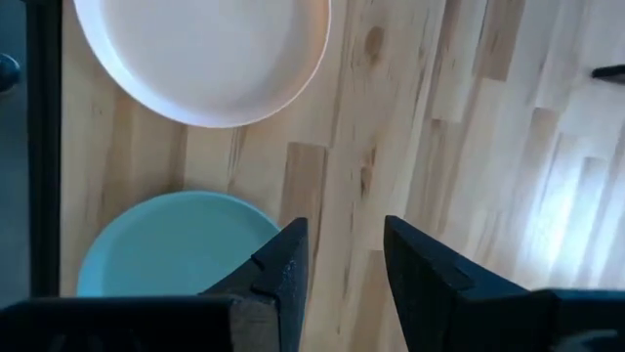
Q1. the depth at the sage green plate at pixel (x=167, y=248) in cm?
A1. Depth: 28.5 cm.

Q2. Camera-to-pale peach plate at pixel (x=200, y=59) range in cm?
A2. Roughly 26.1 cm from the viewpoint.

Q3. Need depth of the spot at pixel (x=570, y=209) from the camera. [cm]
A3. It's roughly 38.8 cm from the lens.

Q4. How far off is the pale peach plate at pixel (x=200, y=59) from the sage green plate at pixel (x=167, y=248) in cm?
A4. approx 16.9 cm

